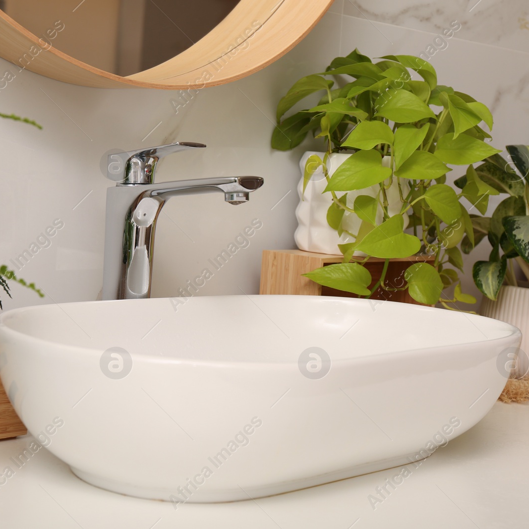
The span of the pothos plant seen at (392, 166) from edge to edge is thirteen inches.
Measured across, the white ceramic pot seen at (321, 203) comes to six inches.
